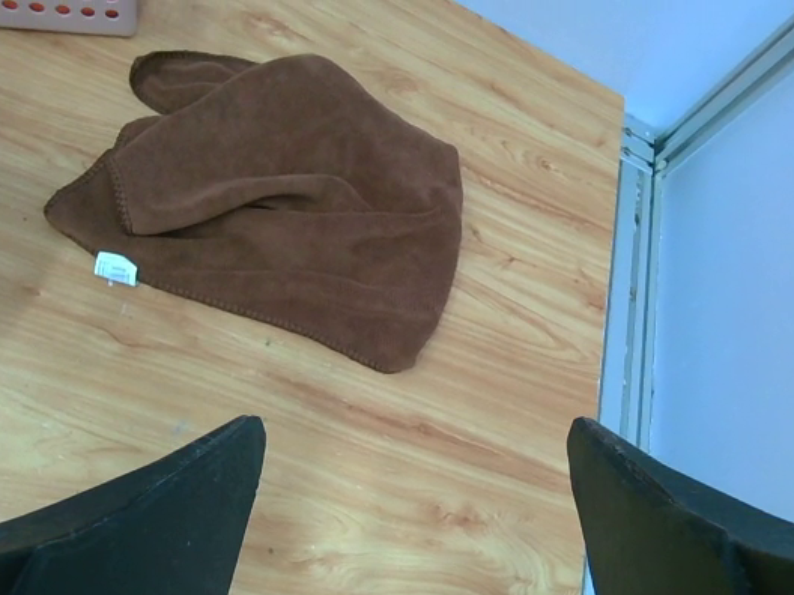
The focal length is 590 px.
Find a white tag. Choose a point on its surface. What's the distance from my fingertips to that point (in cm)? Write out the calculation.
Where the fingertips would meet: pixel (413, 432), depth ≈ 14.9 cm
White tag: pixel (115, 268), depth ≈ 36.8 cm
Forward = object depth - fingertip depth = 36.8 - 14.9 = 21.9 cm
Right of the fingertips ≈ -19.9 cm
Down from the fingertips ≈ -7.5 cm
Distance = √(forward² + right² + down²) = √(21.9² + (-19.9)² + (-7.5)²) = 30.5 cm
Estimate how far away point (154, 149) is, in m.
0.38
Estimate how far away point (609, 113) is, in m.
0.64
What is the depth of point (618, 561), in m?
0.11
